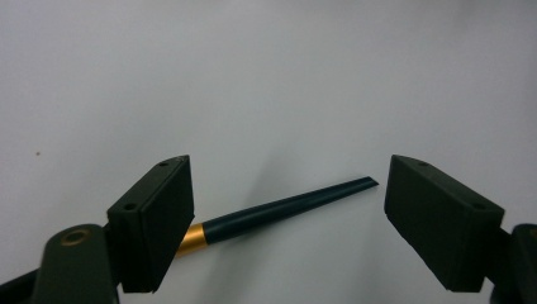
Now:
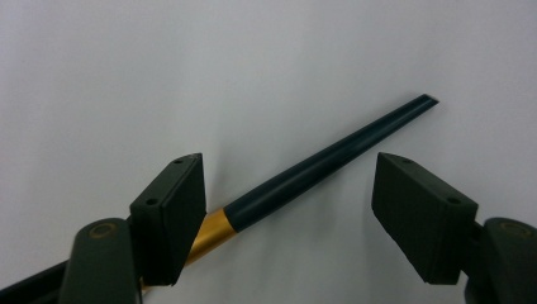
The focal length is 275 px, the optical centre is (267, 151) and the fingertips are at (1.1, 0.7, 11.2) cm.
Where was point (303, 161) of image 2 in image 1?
[267, 203]
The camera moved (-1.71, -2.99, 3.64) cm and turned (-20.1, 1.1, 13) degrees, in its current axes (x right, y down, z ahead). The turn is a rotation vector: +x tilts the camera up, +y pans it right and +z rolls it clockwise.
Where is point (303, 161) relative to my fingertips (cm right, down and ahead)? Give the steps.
Same point in image 1: (267, 203)
Lens distortion: small
Corrected for the turn = (267, 203) rotated by (20.1, -1.1, -13) degrees = (262, 106)
Disparity in y = 106 − 161 = -55 px
Pixels from centre = 106 − 151 = -45 px
Depth = (focal length × move down − pixels from centre × move ahead) ÷ disparity = (275 × (-2.99) − (-45) × 3.64) ÷ (-55) = (-822.25 − (-163.8)) ÷ (-55) = -658.45 ÷ (-55) = 12.0 cm
Right of the camera = (x − centre x) × depth ÷ focal length = (303 − 267) × 12.0 ÷ 275 = 1.6 cm
Down from the camera = (y − centre y) × depth ÷ focal length = (161 − 151) × 12.0 ÷ 275 = 0.4 cm
From the fingertips = (right, down, depth) − fingertips = (1.6, 0.4, 12.0) − (1.1, 0.7, 11.2) = (0.5, -0.3, 0.8) cm
If I closed now, would that point be between the fingertips? maybe
